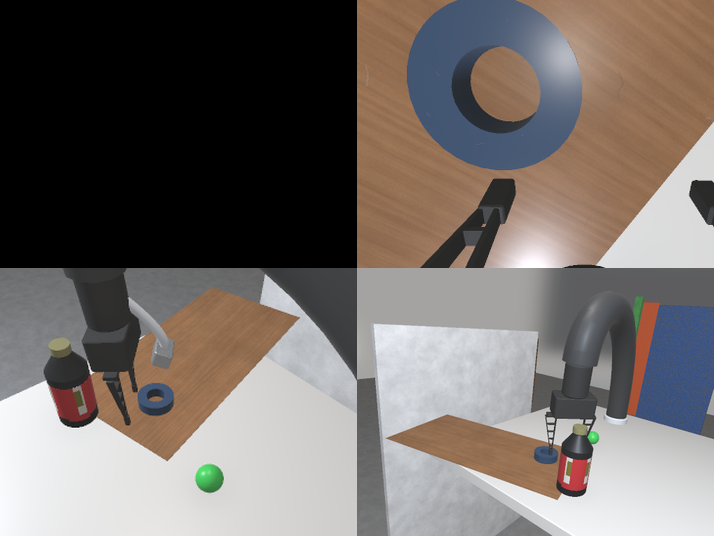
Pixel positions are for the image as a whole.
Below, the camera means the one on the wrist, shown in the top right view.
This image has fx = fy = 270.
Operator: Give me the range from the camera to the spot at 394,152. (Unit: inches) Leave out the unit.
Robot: 5.5
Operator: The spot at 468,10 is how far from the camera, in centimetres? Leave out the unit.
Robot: 9.9
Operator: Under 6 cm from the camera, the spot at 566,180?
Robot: Nope.
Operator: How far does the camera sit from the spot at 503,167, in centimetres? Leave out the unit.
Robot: 11.3
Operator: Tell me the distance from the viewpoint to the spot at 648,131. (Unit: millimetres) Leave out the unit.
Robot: 119
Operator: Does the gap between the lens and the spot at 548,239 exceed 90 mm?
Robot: Yep.
